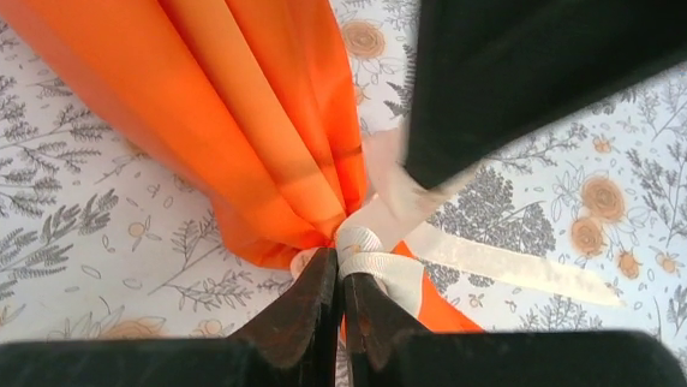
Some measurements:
Question: Can you tell me the distance from the gripper's fingers to the smooth orange paper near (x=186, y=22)?
Answer: 16.6cm

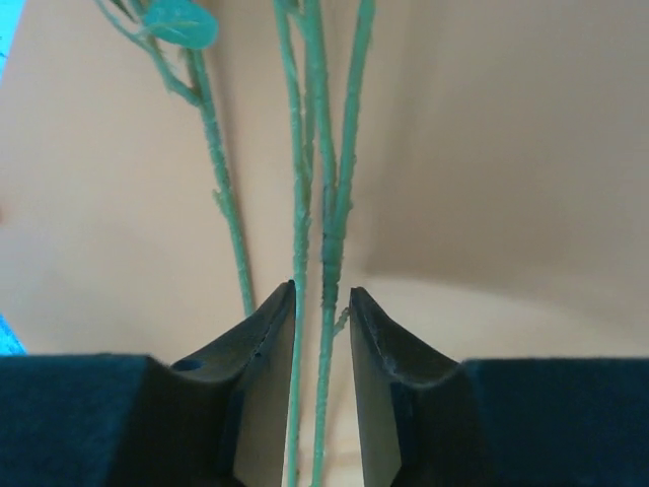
Question: Can you tell me the distance from the gripper's fingers to the green leaf near (x=181, y=22)?
Answer: 10.3cm

